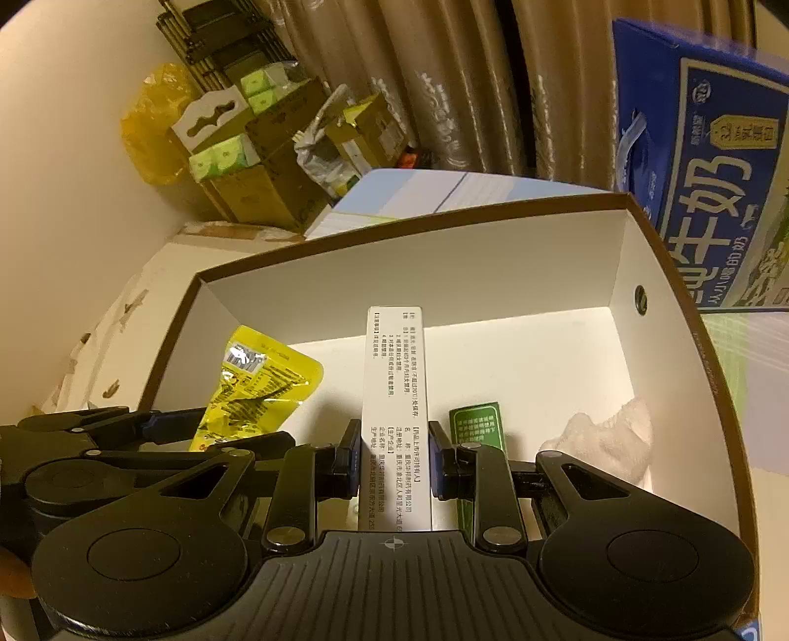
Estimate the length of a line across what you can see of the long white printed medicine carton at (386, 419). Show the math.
Physical span ≈ 2.4 cm
Endpoints: (361, 419), (428, 419)
Span in pixels = 428 - 361 = 67 px
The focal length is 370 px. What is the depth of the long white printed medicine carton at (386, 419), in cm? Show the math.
Depth = focal length * physical span / span in pixels = 370 * 2.4 / 67 = 13.3 cm
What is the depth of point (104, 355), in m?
1.049
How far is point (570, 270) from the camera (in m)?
0.252
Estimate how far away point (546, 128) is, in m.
1.068
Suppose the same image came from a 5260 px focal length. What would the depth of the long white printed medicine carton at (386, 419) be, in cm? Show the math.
Depth = focal length * physical span / span in pixels = 5260 * 2.4 / 67 = 188.4 cm
